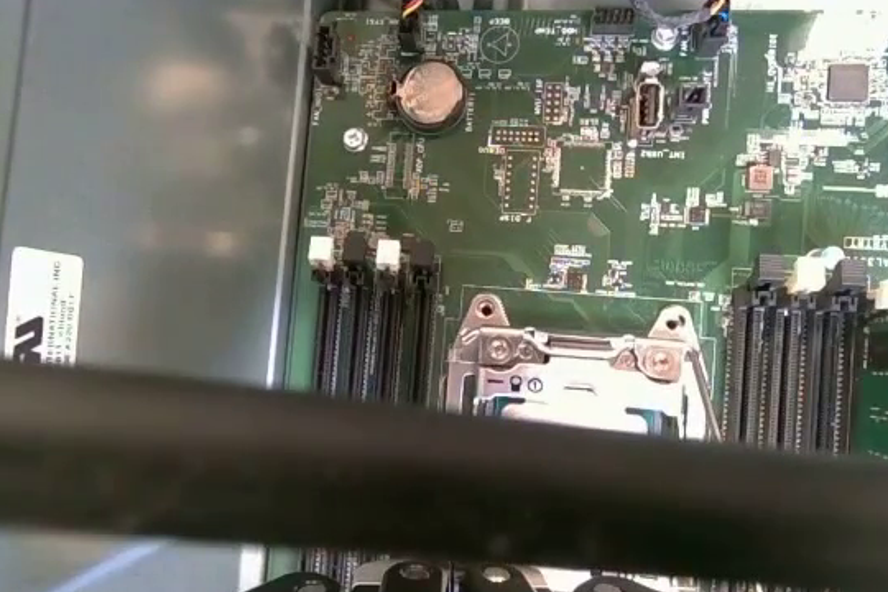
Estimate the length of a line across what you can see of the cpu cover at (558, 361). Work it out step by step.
Real size ≈ 7.4 cm
Endpoints: (450, 352), (707, 375)
Size in pixels = √((707 - 450)² + (375 - 352)²) = 258 px
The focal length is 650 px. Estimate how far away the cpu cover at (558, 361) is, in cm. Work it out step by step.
Depth = focal length · real size / size in pixels = 650 · 7.4 / 258 = 18.6 cm
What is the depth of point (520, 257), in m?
0.20
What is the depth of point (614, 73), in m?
0.20
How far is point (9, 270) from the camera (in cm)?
9.3
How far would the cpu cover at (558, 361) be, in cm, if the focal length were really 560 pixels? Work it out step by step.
Depth = focal length · real size / size in pixels = 560 · 7.4 / 258 = 16.1 cm
